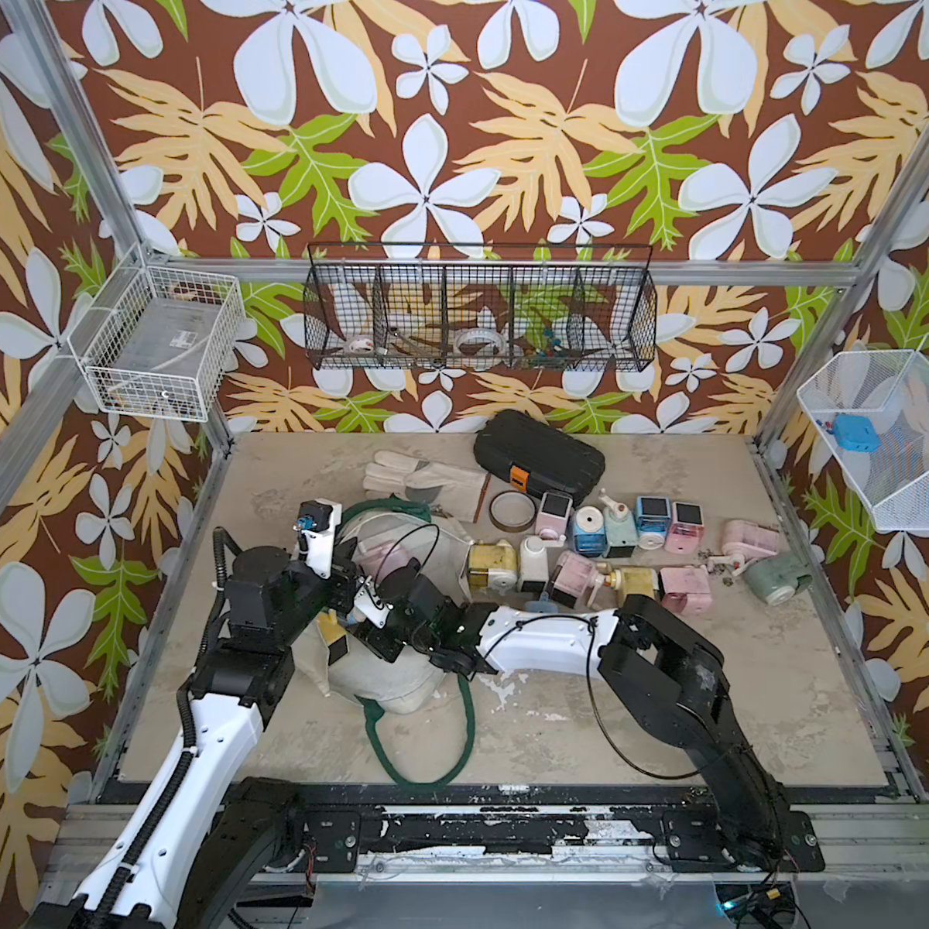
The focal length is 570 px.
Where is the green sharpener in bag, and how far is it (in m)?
(776, 577), 0.961 m
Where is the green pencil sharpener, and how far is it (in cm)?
(621, 543), 100.0 cm
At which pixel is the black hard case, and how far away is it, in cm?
(535, 455), 112.9 cm
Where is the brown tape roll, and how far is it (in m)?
(511, 511), 1.111 m
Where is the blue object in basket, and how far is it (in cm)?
(851, 432), 87.6 cm
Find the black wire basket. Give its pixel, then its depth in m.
(465, 306), 0.995 m
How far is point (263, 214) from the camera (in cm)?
89.3
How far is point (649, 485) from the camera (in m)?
1.158
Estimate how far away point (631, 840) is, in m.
0.767
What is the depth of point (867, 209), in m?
0.897
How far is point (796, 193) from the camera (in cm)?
87.2
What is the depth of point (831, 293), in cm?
99.8
